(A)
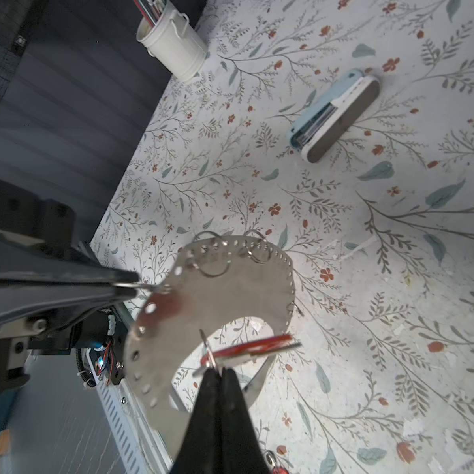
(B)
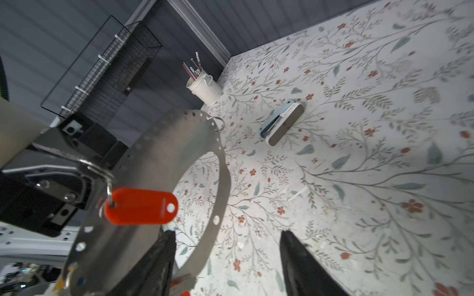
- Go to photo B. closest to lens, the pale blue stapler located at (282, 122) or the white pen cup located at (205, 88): The pale blue stapler.
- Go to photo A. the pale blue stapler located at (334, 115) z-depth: 29.9 centimetres.
